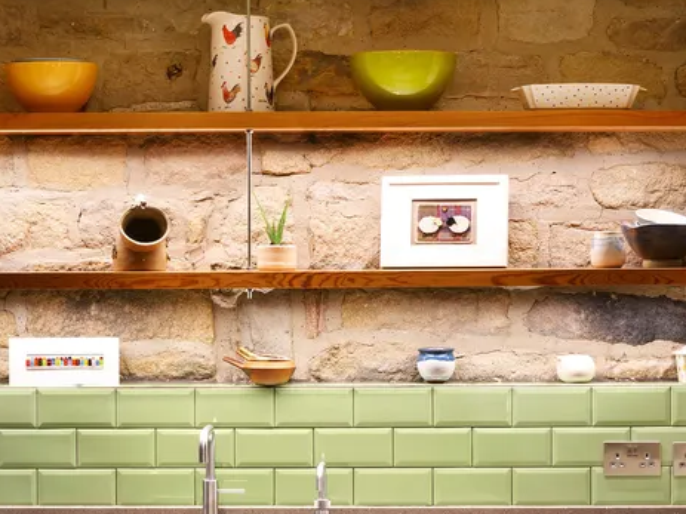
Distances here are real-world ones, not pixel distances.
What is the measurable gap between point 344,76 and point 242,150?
38 cm

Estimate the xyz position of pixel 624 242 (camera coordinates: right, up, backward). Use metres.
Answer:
(0.83, 0.04, -3.98)

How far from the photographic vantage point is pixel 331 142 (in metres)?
4.07

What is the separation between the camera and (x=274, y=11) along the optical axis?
4051 millimetres

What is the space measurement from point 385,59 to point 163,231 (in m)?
0.81

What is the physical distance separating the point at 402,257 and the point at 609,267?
60 centimetres

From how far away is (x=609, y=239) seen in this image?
3891 mm

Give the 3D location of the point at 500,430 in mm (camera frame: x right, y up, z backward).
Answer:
(466, -515, -3982)

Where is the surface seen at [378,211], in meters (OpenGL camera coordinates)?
(0.11, 0.14, -4.07)

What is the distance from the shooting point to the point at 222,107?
3913 mm

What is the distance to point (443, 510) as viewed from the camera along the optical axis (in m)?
3.97

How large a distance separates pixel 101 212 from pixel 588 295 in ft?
4.93

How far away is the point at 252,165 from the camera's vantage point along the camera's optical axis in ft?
13.4

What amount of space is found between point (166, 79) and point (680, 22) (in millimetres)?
1565

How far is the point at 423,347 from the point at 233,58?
1.03 meters

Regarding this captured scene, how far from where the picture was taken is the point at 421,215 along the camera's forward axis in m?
3.96

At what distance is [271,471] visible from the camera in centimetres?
396

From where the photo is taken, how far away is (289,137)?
160 inches
